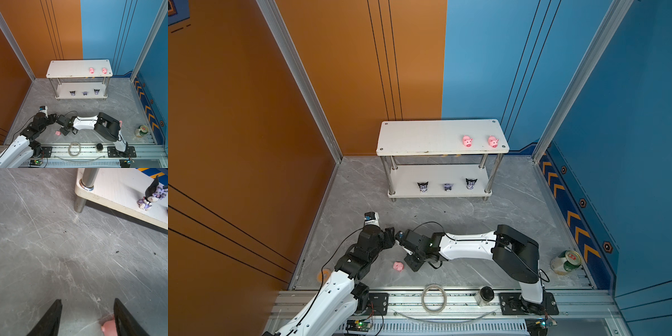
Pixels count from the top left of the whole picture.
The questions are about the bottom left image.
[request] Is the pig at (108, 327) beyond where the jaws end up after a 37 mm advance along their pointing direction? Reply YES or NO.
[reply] NO.
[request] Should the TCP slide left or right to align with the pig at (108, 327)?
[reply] In the photo, the pig at (108, 327) is found to the right of the gripper.
